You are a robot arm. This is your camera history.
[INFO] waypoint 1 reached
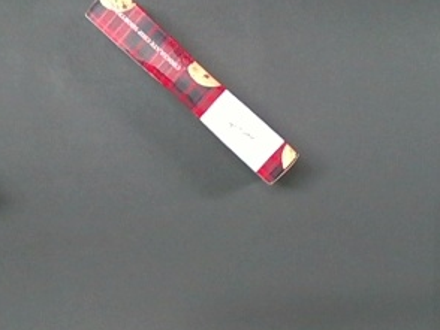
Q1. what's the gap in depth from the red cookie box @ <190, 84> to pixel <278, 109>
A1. 8.5 centimeters

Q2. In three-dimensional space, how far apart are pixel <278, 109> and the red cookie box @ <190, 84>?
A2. 12.4 centimeters

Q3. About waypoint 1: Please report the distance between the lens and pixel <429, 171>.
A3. 62.4 centimeters

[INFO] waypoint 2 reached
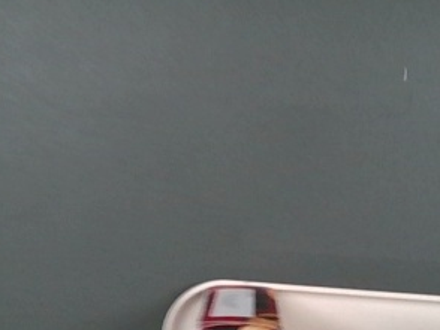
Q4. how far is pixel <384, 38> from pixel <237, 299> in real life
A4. 16.5 centimeters

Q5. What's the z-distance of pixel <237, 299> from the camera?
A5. 28.5 centimeters

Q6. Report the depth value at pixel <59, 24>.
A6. 32.8 centimeters

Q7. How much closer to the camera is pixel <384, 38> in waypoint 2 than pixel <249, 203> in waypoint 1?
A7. 29.7 centimeters

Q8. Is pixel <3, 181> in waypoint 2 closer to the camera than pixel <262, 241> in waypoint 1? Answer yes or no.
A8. yes

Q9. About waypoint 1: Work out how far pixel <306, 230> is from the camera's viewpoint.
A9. 62.7 centimeters

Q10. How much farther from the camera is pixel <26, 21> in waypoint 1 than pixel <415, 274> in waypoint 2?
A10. 29.1 centimeters

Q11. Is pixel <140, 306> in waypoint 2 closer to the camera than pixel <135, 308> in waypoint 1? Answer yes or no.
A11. yes

